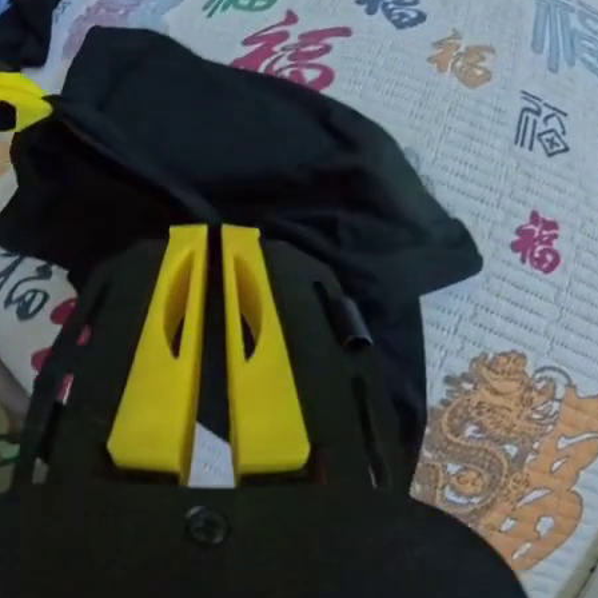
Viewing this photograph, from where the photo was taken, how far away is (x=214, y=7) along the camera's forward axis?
1.140 ft

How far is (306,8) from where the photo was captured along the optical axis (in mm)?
330

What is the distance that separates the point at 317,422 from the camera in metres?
0.071

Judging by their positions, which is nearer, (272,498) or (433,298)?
(272,498)

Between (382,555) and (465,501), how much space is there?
10.33 inches

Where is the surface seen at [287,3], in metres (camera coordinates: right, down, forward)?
(0.003, -0.322, 0.334)

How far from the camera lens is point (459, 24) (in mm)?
309

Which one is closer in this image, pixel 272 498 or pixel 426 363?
pixel 272 498

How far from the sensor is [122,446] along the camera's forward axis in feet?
0.197

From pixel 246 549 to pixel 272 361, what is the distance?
39mm

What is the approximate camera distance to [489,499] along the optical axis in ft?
0.833

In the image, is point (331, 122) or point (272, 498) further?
point (331, 122)

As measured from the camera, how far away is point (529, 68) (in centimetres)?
29.7

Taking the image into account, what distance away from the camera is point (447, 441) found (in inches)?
10.40

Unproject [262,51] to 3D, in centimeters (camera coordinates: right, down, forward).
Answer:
(-2.8, -24.9, 32.7)

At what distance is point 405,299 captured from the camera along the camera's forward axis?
10.47 inches

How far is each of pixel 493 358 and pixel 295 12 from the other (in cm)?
38.1

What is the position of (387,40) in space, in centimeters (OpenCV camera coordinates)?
(10.0, -24.6, 31.3)

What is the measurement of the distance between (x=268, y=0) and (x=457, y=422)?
453 millimetres

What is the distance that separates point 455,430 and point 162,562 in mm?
265

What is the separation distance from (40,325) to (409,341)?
322 millimetres
